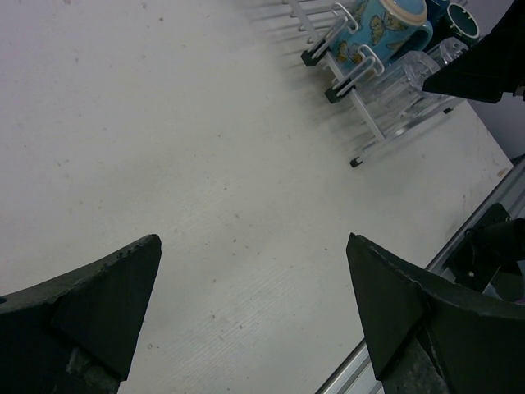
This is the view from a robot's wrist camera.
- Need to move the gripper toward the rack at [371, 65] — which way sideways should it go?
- Right.
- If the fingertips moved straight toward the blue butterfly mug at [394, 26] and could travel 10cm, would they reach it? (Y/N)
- N.
